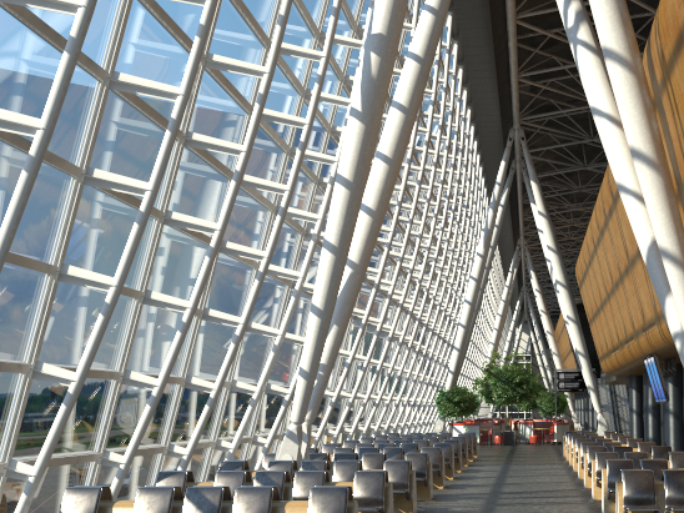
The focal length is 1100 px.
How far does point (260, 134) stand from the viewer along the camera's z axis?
62.1ft

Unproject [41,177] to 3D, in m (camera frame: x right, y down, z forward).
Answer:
(-3.12, -0.81, 11.83)

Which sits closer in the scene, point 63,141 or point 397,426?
point 63,141

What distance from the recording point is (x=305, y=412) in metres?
19.4

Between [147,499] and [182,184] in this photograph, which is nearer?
[147,499]

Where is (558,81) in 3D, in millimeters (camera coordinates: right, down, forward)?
(9848, -7917, 50023)

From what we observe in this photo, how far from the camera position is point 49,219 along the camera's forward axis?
40.0 feet

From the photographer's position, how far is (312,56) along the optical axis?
18041 millimetres

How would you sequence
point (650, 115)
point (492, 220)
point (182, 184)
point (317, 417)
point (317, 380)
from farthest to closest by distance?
1. point (492, 220)
2. point (317, 417)
3. point (317, 380)
4. point (650, 115)
5. point (182, 184)

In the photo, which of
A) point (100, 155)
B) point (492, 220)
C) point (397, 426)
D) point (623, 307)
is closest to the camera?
point (100, 155)

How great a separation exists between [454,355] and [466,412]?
304 centimetres

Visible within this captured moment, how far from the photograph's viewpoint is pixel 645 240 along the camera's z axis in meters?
20.3

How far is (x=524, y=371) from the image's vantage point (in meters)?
50.9

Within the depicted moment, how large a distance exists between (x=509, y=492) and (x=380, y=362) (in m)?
12.0

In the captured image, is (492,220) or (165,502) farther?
(492,220)

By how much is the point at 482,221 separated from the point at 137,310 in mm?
46851

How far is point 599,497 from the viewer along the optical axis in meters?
19.7

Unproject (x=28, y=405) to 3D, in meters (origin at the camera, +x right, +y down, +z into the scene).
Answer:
(-3.54, 1.69, 12.64)

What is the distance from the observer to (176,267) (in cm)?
1637

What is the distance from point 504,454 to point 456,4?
16.0 metres

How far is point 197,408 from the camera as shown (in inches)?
745

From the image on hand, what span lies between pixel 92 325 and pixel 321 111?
986cm

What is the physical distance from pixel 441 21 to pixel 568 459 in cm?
1701
